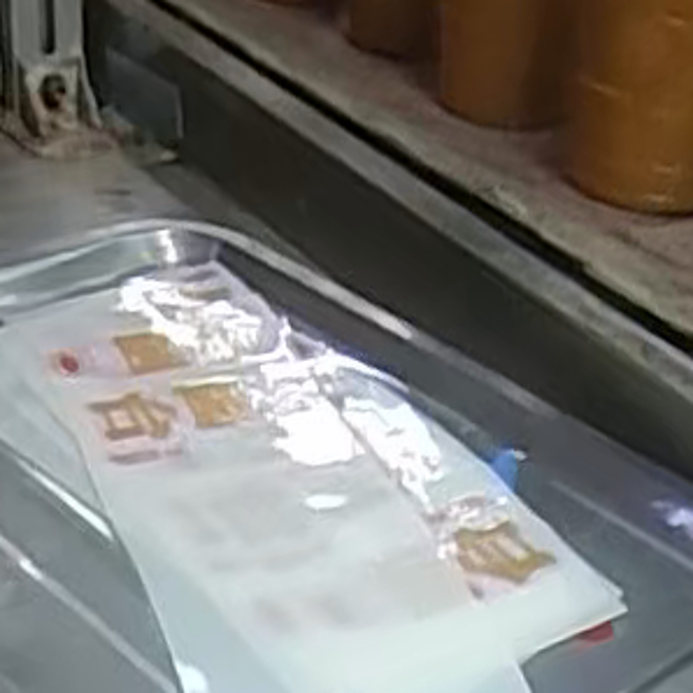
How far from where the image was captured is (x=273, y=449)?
1.819 ft

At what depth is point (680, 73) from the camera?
70.3 centimetres

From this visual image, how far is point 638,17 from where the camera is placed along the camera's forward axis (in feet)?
2.31

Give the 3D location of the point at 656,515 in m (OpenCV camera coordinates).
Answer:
(0.110, 0.060, 0.531)

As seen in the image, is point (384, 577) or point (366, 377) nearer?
point (384, 577)

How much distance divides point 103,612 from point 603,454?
0.20 metres

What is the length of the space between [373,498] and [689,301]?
0.18 metres

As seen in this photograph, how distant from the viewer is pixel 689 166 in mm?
726

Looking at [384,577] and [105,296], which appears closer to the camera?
[384,577]

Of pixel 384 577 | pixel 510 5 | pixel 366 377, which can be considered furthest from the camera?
pixel 510 5

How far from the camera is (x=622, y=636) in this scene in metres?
0.48

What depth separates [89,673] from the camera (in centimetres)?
43.8

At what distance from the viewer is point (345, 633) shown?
0.47 metres

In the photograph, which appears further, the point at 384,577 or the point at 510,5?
the point at 510,5

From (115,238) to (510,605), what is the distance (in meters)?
0.28

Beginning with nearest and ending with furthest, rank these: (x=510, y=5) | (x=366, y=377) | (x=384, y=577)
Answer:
(x=384, y=577), (x=366, y=377), (x=510, y=5)

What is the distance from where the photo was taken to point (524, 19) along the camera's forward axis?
81.3cm

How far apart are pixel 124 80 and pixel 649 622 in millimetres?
560

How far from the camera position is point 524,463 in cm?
55.9

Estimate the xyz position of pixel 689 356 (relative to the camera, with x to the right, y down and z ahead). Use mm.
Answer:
(130, 4, 573)

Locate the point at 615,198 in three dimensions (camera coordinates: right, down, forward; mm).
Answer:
(130, -71, 731)

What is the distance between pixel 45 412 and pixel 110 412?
0.02m

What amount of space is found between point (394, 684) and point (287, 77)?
18.29 inches
